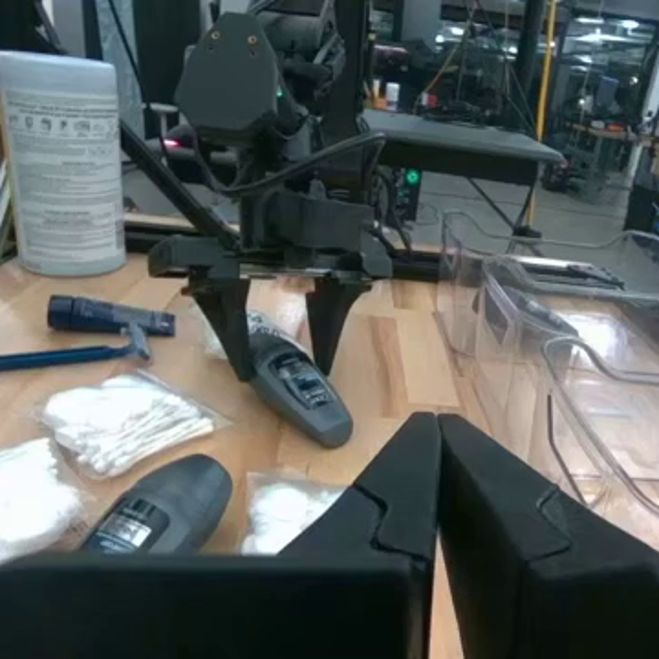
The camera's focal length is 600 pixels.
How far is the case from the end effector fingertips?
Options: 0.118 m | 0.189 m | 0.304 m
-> 0.304 m
